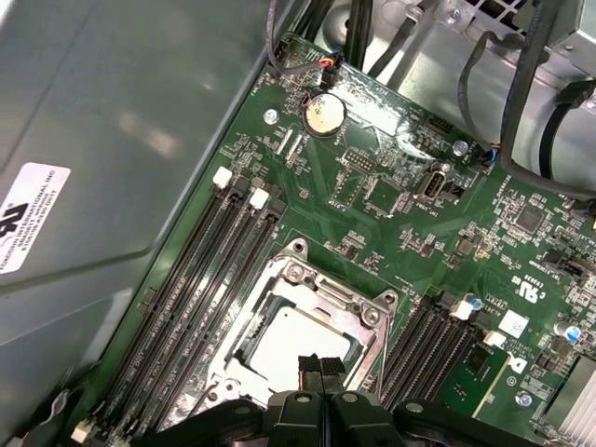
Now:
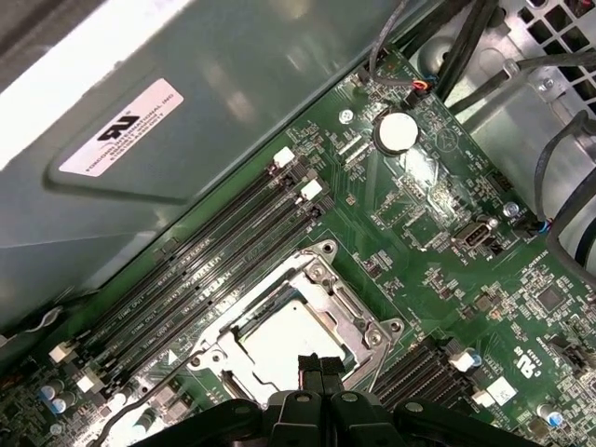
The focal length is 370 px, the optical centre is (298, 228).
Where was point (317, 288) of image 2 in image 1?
[300, 288]
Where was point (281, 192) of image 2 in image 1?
[233, 210]
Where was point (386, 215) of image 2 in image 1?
[342, 196]
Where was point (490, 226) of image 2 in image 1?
[443, 172]
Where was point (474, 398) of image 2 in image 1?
[486, 341]
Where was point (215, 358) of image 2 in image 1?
[229, 387]
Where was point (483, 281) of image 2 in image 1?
[459, 226]
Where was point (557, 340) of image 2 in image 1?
[549, 257]
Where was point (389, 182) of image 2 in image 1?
[334, 163]
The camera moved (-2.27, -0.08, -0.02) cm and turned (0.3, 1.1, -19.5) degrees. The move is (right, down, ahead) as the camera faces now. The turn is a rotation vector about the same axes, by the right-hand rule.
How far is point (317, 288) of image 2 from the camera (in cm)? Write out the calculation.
Same point in image 1: (300, 288)
Lens distortion: small
Corrected for the turn = (300, 288) rotated by (-0.3, -1.1, 19.5) degrees = (273, 286)
Shift in x = 273 − 317 = -44 px
Pixels from centre = 273 − 298 = -25 px
Depth = (focal length × move right − pixels from centre × move ahead) ÷ shift = (370 × (-2.27) − (-25) × (-0.02)) ÷ (-44) = (-839.9 − 0.5) ÷ (-44) = -840.4 ÷ (-44) = 19.1 cm
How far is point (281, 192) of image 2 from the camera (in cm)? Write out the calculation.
Same point in image 1: (233, 210)
Lens distortion: small
Corrected for the turn = (233, 210) rotated by (-0.3, -1.1, 19.5) degrees = (235, 190)
Shift in x = 235 − 281 = -46 px
Pixels from centre = 235 − 298 = -63 px
Depth = (focal length × move right − pixels from centre × move ahead) ÷ shift = (370 × (-2.27) − (-63) × (-0.02)) ÷ (-46) = (-839.9 − 1.26) ÷ (-46) = -841.16 ÷ (-46) = 18.3 cm
